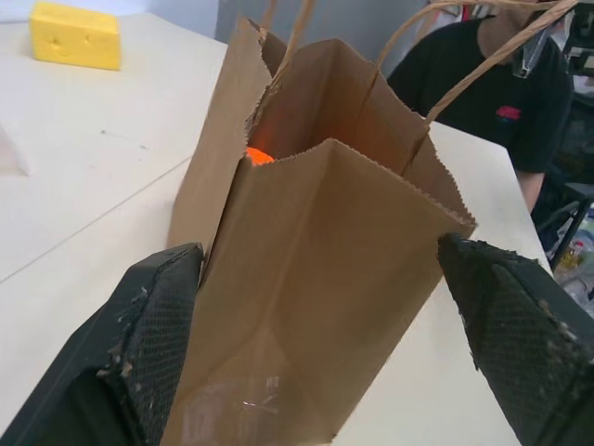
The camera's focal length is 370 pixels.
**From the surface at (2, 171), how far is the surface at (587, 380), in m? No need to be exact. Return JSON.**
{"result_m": 0.37}

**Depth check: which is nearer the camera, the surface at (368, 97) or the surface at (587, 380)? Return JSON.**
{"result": "surface at (587, 380)"}

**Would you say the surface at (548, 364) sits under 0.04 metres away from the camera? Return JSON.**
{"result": false}

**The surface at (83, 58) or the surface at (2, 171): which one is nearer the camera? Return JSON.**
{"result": "surface at (2, 171)"}

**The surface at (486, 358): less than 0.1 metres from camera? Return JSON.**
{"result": true}

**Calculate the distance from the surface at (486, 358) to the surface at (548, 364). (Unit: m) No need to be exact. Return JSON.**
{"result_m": 0.02}

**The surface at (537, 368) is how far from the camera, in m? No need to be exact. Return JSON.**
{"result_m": 0.06}

